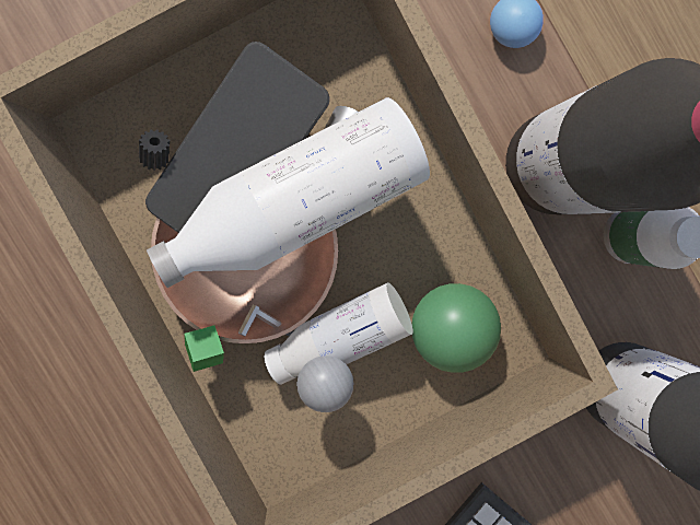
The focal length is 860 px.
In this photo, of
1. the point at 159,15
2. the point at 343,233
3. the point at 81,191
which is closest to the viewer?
the point at 159,15

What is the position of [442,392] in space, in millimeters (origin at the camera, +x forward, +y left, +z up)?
(733, -79, -110)

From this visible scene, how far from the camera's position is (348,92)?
2.359 feet

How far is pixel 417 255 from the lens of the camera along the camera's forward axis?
28.64 inches

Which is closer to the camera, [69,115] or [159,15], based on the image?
[159,15]

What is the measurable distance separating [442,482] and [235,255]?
220 millimetres

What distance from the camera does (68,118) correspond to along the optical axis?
71.0 cm

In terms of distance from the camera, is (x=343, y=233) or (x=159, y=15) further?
(x=343, y=233)

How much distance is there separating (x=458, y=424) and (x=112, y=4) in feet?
1.46

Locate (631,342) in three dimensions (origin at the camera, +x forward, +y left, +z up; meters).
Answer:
(0.739, -0.242, -0.069)

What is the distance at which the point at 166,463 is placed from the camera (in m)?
0.73

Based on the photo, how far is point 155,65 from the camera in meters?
0.71

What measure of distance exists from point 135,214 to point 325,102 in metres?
0.19

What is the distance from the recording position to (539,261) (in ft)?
2.01

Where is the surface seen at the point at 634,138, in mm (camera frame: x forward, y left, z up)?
(473, -157, 68)

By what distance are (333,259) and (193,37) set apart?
0.21m

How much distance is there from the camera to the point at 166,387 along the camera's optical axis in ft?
2.04

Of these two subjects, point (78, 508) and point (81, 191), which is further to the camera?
point (78, 508)

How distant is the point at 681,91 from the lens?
0.46 m

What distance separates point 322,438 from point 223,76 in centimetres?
31.5

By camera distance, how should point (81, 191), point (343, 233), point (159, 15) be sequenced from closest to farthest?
point (159, 15)
point (81, 191)
point (343, 233)

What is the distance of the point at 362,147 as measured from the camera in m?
0.58

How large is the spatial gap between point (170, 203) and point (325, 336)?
157 mm
